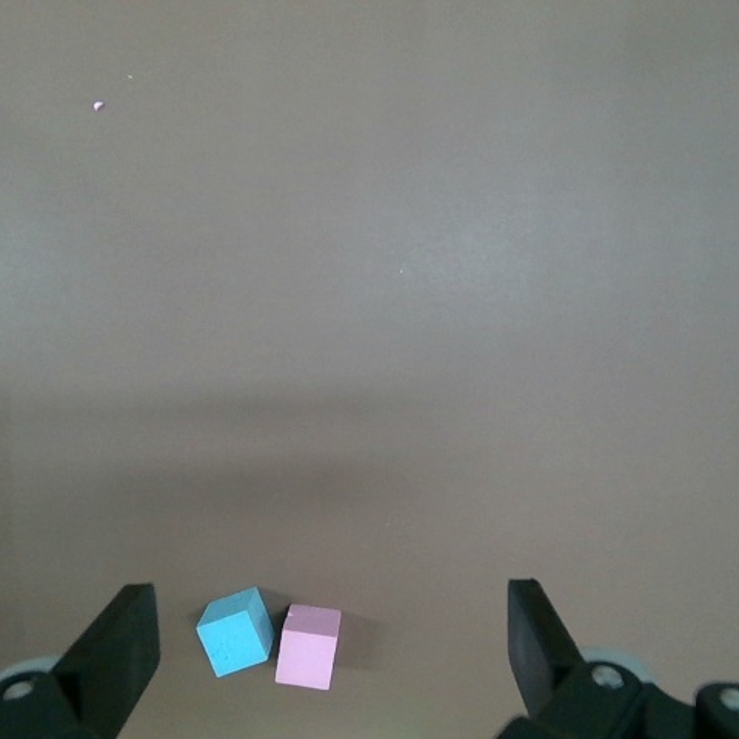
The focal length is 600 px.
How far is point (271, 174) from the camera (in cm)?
63.4
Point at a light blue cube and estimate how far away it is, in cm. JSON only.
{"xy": [234, 627], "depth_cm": 62.6}
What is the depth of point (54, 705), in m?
0.098
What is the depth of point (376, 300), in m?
0.646
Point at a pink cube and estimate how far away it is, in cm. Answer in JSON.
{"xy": [310, 638], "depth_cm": 62.8}
